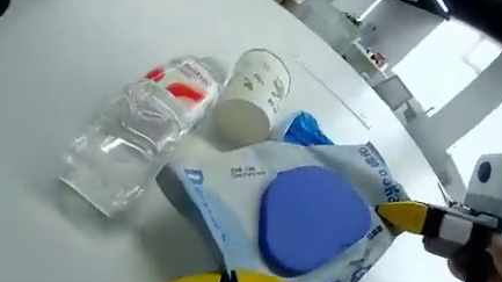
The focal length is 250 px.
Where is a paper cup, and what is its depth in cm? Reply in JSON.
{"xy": [251, 101], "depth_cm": 19.9}
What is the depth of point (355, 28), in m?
1.387
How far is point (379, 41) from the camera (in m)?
4.334
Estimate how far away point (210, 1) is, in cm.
45.3
